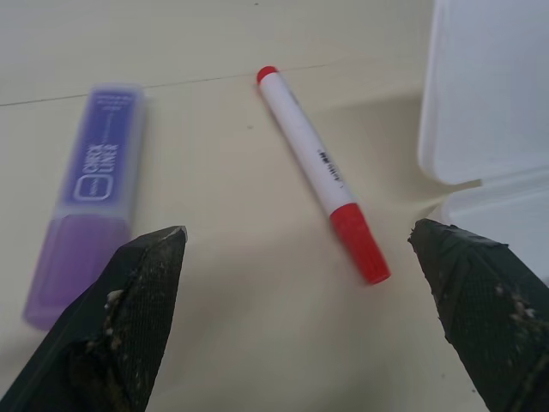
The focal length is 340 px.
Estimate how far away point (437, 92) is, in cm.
14.3
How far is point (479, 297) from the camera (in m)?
0.07
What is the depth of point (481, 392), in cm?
7.1
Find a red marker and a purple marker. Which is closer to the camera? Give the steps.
Red marker: at (322, 183), depth ≈ 15.5 cm
Purple marker: at (87, 196), depth ≈ 12.8 cm
Comparison: 12.8 < 15.5
Closer: purple marker
